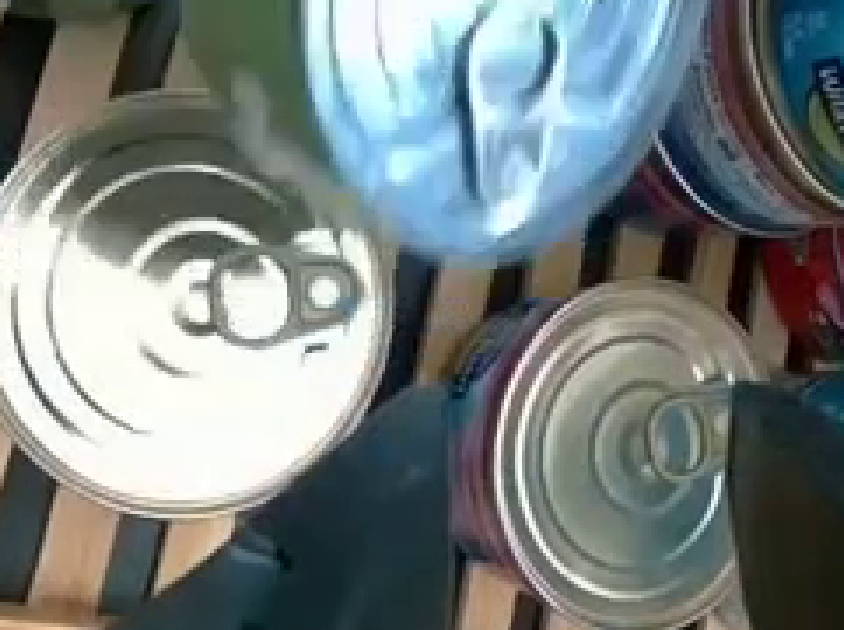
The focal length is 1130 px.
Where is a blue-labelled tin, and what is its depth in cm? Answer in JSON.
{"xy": [628, 449], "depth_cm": 28.5}
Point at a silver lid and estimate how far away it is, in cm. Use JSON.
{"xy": [471, 43], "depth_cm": 16.7}
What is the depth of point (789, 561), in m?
0.087
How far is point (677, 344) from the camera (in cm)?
29.4
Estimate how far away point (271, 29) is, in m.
0.158
